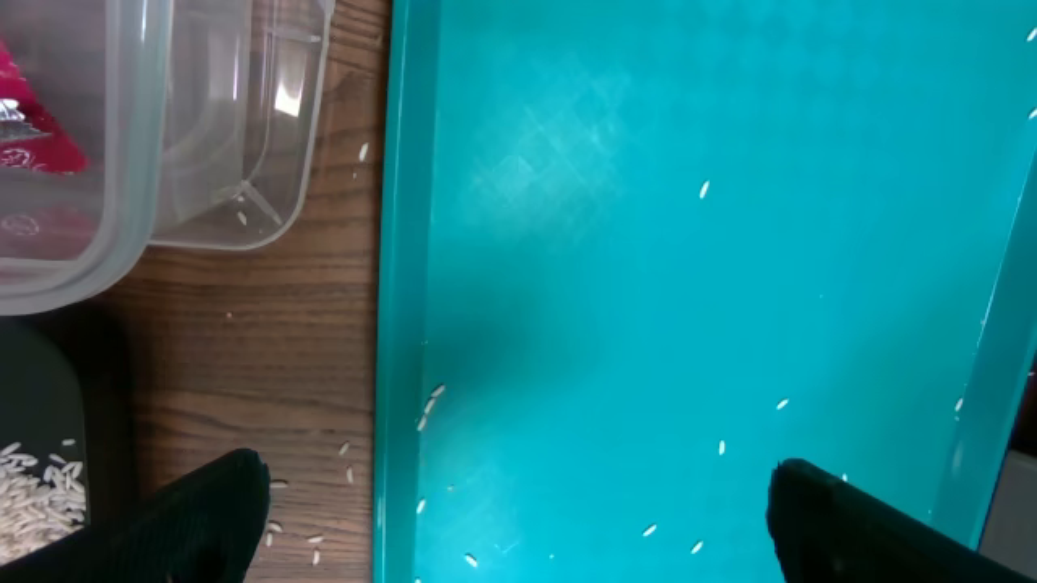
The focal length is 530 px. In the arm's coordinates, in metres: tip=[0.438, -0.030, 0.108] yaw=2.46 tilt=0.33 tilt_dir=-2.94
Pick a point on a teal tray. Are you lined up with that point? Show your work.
Teal tray: at (624, 302)
Where the gripper would land: (457, 323)
Offset right in the image ≈ 0.068 m
Offset up in the image ≈ 0.006 m
Image right, in the arm's axes = (cos(yaw), sin(yaw)) = (cos(2.46), sin(2.46)) = (-0.777, 0.630)
Image up, in the arm's axes = (-sin(yaw), cos(yaw)) = (-0.630, -0.777)
Move = offset right * image right + offset up * image up = 0.068 * (-0.777, 0.630) + 0.006 * (-0.630, -0.777) = (-0.057, 0.038) m
New position = tip + move = (0.438, -0.030) + (-0.057, 0.038) = (0.381, 0.008) m
Length of the move = sqrt((-0.057)^2 + 0.038^2) = 0.069 m
Lined up (within 0.02 m)? 0.069 >= 0.02, so no
